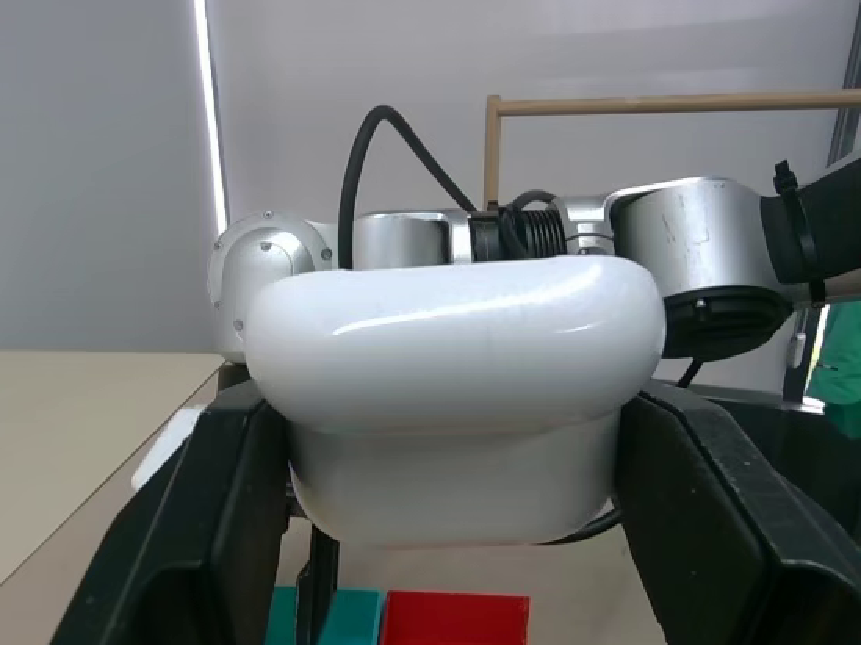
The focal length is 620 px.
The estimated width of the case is 4.5 cm.
